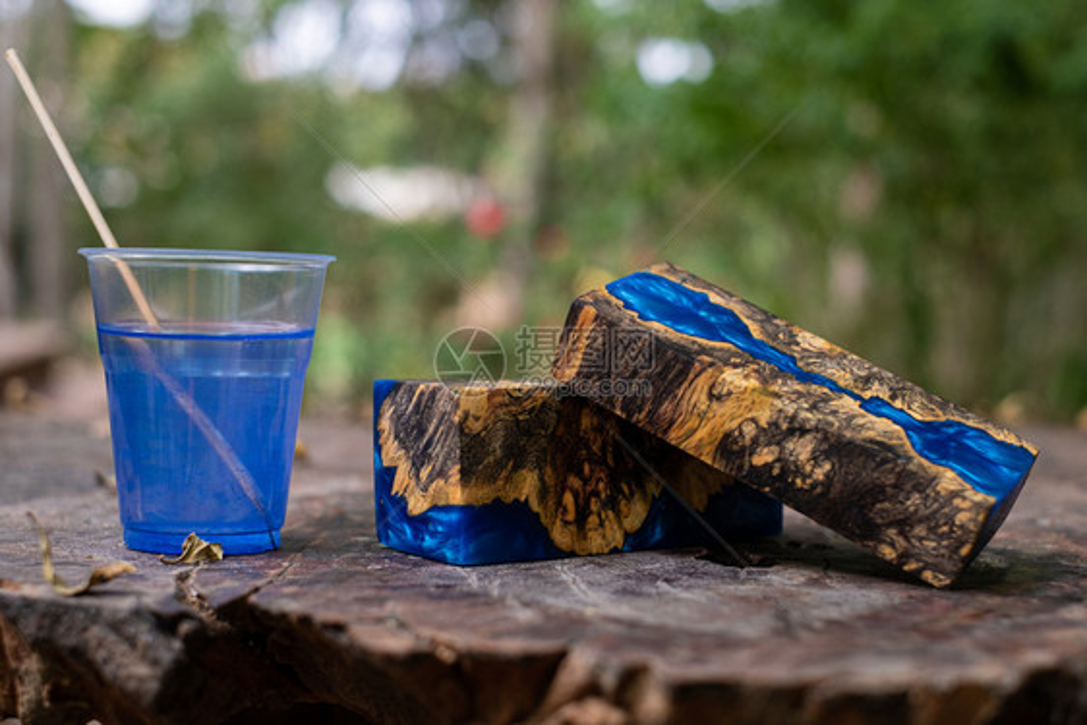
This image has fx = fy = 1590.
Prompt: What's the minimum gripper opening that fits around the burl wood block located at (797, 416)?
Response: 1.9 in

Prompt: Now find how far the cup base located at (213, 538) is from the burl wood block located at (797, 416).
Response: 7.3 in

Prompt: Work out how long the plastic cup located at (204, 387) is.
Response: 3.5 in

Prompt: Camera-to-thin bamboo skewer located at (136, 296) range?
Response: 19.1 in

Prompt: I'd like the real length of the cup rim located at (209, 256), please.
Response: 3.1 in

